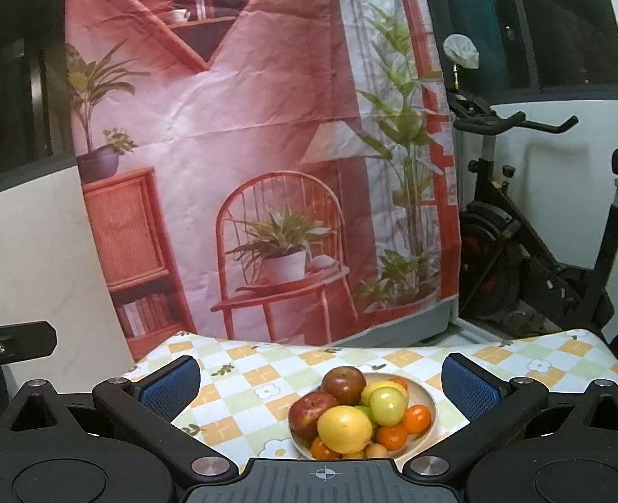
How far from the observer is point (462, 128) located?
3.696 feet

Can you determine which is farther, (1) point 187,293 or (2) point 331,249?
(2) point 331,249

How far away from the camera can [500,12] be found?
1373mm

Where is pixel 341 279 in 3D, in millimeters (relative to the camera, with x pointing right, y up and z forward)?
(107, -92, 1212)

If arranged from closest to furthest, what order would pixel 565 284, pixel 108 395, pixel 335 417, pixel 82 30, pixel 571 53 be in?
pixel 108 395 < pixel 335 417 < pixel 82 30 < pixel 565 284 < pixel 571 53

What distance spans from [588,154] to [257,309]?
132.4 cm

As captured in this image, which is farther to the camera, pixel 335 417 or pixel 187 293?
pixel 187 293

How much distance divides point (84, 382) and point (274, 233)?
37.17 inches

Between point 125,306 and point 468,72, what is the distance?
1.842 meters

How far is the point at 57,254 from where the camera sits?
3.567ft

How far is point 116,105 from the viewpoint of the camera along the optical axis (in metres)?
0.840

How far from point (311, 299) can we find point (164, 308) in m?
0.457

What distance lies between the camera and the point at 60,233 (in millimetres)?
1083

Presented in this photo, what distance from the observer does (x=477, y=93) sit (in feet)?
5.326

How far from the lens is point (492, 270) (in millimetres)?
1345

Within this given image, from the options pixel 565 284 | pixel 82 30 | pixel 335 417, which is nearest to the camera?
pixel 335 417

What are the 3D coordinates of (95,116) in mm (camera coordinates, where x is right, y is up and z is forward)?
(-565, 362, 821)

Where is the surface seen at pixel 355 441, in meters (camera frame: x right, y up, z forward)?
(0.049, -0.202, 0.358)

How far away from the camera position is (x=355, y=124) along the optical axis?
44.43 inches

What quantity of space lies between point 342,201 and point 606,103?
1058 mm

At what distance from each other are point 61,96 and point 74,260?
65.2 cm

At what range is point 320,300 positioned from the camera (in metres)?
1.189

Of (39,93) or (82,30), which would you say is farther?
(39,93)
